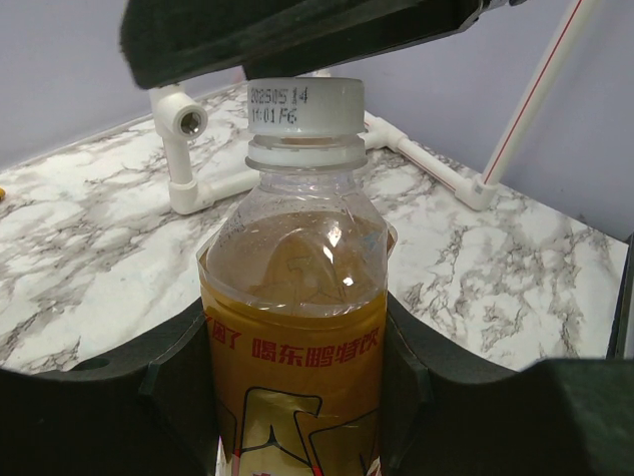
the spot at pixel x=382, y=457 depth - 0.12 m.
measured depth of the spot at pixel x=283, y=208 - 0.10 m.
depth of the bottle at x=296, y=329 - 0.09 m.
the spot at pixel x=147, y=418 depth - 0.07 m.
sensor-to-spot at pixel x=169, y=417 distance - 0.08 m.
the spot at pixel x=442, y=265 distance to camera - 0.50 m.
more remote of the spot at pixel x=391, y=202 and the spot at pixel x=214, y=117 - The spot at pixel x=214, y=117.
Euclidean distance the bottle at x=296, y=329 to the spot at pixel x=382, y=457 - 0.06 m.
